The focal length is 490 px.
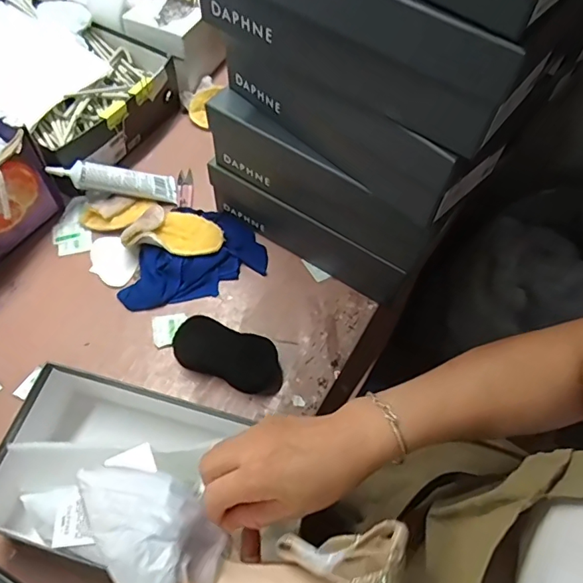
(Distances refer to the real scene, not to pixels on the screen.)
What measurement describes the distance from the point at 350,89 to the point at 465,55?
4.28 inches

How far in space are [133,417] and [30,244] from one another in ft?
0.980

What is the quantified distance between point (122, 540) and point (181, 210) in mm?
455

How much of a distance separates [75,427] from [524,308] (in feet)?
2.201

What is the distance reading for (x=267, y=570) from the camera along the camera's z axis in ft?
1.136

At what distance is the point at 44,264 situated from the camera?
66.1 cm

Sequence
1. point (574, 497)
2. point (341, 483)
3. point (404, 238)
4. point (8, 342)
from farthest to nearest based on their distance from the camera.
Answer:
point (8, 342) > point (404, 238) > point (341, 483) > point (574, 497)

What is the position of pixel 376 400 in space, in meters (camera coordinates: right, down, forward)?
(0.065, 0.082, 0.368)

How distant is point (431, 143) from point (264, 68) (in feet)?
0.617

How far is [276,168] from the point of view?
0.569 meters

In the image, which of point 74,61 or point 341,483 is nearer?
point 341,483

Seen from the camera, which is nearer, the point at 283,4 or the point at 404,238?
the point at 283,4

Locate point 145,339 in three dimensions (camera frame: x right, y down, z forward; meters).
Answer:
(-0.184, 0.061, 0.611)

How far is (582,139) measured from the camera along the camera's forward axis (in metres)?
0.890

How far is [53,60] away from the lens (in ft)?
2.436

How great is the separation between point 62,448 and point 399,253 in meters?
0.399

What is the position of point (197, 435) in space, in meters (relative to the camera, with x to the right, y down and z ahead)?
(-0.108, 0.165, 0.555)

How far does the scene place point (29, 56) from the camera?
0.744 m

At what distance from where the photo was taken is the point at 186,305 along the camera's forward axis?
0.642 m

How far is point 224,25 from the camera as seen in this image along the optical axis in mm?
453

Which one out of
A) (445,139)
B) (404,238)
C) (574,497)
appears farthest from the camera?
(404,238)

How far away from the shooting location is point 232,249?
0.674 m
